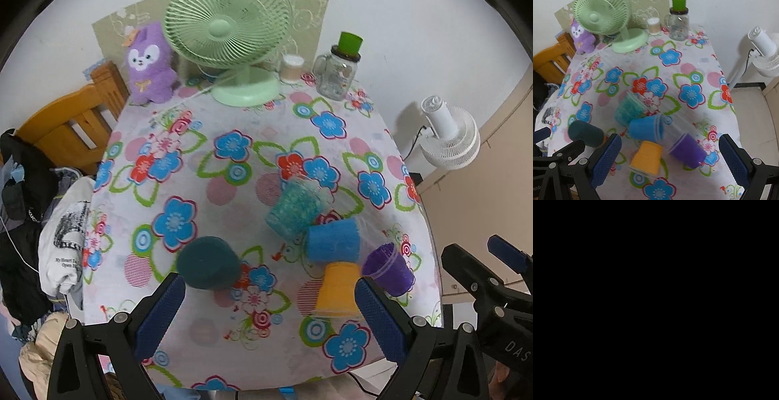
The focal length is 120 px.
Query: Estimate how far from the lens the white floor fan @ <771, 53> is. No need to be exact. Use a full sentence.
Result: As far as I can tell, the white floor fan @ <771, 53> is 380 mm from the camera.
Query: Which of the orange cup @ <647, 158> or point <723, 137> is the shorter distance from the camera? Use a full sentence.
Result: Depth-wise, of the orange cup @ <647, 158> and point <723, 137>, the nearer is point <723, 137>.
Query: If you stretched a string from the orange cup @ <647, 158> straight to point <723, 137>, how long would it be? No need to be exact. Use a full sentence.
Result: The real-world distance between the orange cup @ <647, 158> and point <723, 137> is approximately 195 mm.
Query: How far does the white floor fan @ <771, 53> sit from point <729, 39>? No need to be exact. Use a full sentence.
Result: Point <729, 39> and the white floor fan @ <771, 53> are 279 mm apart.
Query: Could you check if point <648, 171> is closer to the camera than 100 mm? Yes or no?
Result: No.
